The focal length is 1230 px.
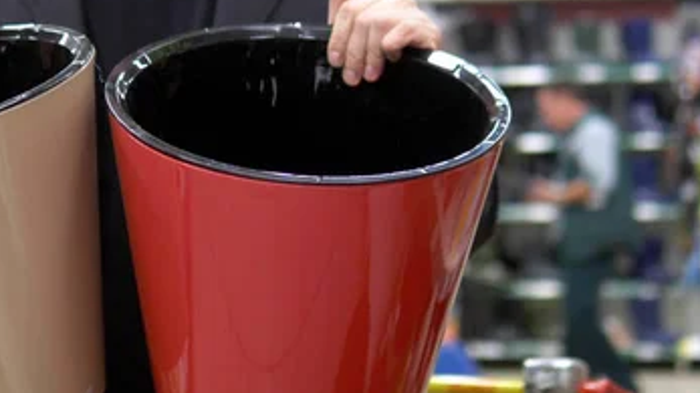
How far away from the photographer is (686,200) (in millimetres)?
7351

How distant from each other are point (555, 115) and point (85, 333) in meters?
6.02

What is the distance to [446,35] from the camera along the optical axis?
743 centimetres

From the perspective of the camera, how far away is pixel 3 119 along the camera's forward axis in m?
0.72

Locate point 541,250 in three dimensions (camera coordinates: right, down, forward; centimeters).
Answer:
(116, 33, 754)

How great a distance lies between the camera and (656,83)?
7.39m

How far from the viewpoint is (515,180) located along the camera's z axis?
7.48 metres

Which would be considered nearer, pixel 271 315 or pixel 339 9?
pixel 271 315

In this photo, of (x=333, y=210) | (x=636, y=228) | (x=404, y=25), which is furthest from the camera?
(x=636, y=228)

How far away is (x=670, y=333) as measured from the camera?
7.51m

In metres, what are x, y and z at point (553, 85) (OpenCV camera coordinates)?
(1.23, -0.67, 7.45)

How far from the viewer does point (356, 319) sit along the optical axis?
29.4 inches

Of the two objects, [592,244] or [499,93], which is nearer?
[499,93]

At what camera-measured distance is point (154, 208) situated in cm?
76

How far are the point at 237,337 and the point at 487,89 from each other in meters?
0.24

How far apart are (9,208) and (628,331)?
7.05 meters

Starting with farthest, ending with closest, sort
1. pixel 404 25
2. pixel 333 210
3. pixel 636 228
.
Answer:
pixel 636 228, pixel 404 25, pixel 333 210

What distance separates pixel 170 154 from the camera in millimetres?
727

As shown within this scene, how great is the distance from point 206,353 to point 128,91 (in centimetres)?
19

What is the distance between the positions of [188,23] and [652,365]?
6766 mm

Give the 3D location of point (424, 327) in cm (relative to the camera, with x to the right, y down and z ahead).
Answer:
(5, 8, 79)

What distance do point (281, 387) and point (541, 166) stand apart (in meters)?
6.89

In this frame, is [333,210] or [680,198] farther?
[680,198]
